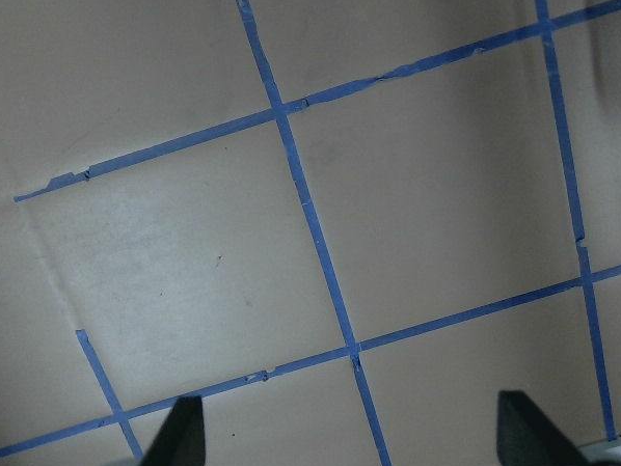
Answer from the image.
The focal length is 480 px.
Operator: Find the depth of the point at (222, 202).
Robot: 44.0 cm
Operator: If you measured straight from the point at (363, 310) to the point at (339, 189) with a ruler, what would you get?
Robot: 12.4 cm
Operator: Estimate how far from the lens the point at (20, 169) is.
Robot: 42.7 cm
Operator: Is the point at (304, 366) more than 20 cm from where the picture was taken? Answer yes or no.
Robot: yes
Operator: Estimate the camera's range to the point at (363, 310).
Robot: 47.3 cm
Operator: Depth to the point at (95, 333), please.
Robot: 47.0 cm
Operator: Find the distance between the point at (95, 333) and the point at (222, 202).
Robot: 18.3 cm
